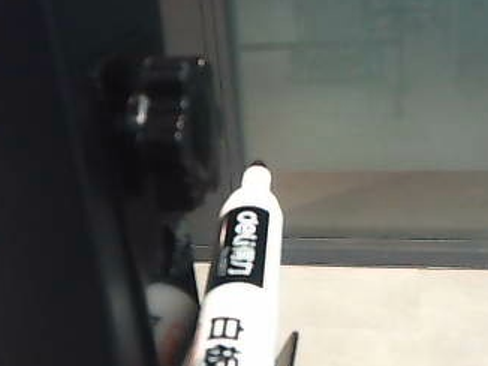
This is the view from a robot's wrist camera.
**Length of the black knob at [169, 110] (longest side)?**
2.4 cm

**From where this photo was taken, how far away is the black knob at [169, 110]?**
9.9 cm

